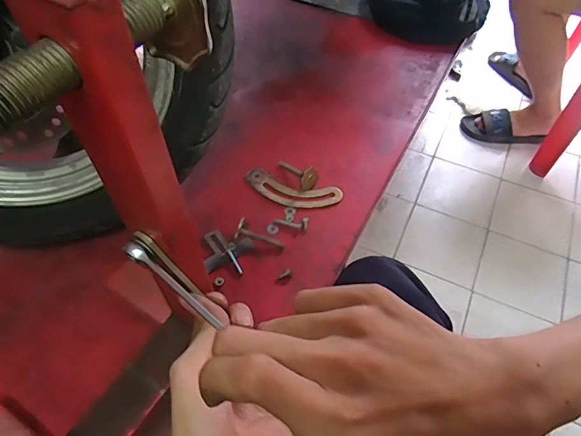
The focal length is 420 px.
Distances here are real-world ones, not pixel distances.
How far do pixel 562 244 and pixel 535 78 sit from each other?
490mm

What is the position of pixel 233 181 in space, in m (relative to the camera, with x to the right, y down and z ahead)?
(-0.080, -0.051, 0.596)

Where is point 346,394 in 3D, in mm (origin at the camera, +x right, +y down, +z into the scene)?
(22, 69, 166)

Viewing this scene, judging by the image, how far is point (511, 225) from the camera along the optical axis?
1.15m

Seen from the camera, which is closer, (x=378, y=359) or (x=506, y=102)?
(x=378, y=359)

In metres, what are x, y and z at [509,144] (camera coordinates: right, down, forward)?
(0.686, -0.231, 1.330)

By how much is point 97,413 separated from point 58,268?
255 millimetres

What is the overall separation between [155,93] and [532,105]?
4.127ft

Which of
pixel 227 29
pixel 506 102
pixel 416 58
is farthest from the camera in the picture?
pixel 506 102

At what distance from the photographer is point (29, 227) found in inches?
19.01

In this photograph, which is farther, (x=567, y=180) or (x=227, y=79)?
(x=567, y=180)

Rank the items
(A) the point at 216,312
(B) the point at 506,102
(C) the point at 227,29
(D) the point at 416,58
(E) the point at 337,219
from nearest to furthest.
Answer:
(A) the point at 216,312 < (C) the point at 227,29 < (E) the point at 337,219 < (D) the point at 416,58 < (B) the point at 506,102

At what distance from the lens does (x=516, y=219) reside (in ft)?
3.81

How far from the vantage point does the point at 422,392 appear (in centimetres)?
17.6

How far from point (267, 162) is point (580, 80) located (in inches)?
40.49

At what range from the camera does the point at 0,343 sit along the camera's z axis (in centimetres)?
46.3

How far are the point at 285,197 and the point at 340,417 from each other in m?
0.43

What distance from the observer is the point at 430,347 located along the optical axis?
191 millimetres

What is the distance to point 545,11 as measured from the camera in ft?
3.38

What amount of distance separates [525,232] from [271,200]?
0.87 meters

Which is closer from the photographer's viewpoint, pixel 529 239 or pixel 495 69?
pixel 529 239

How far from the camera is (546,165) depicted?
1284 mm

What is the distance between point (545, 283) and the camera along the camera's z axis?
3.455 ft
